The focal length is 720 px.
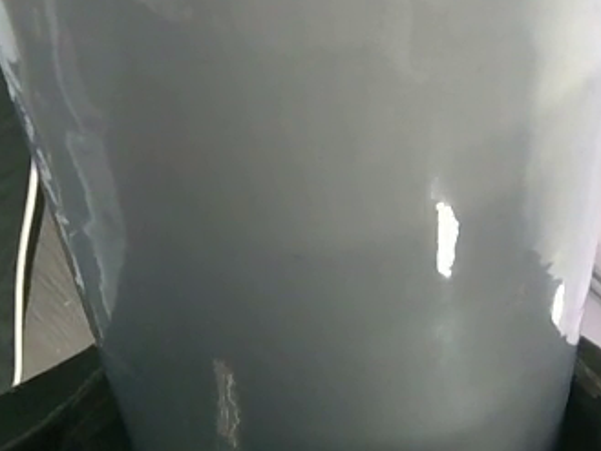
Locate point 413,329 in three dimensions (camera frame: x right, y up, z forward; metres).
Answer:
(0.011, -0.010, 0.068)

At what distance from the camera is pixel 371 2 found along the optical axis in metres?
0.05

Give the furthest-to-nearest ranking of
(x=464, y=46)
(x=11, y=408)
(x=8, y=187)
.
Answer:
(x=8, y=187) > (x=11, y=408) > (x=464, y=46)

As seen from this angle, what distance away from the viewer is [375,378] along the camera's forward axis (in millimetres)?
70

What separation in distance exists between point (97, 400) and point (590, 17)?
0.07 metres

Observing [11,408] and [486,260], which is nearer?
[486,260]

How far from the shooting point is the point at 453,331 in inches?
2.72

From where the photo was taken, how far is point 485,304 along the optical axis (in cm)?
6.9

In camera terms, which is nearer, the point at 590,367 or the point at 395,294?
the point at 395,294

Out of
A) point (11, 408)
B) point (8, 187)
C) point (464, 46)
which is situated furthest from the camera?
point (8, 187)

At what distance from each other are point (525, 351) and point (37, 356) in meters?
0.43

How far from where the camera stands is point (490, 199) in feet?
0.21

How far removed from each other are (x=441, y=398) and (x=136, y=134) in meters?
0.04

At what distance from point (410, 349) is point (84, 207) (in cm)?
3.4

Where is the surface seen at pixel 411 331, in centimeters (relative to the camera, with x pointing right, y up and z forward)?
(1.1, -1.0, 6.8)

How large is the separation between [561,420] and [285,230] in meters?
0.05

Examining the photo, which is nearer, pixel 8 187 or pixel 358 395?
pixel 358 395

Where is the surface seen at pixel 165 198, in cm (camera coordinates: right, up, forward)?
(-1.1, 0.2, 6.3)

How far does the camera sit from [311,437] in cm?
7.4

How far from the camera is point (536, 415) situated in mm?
83

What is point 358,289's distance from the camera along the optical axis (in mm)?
65

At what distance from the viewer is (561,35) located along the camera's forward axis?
0.06 m

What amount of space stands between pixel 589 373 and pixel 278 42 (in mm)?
64
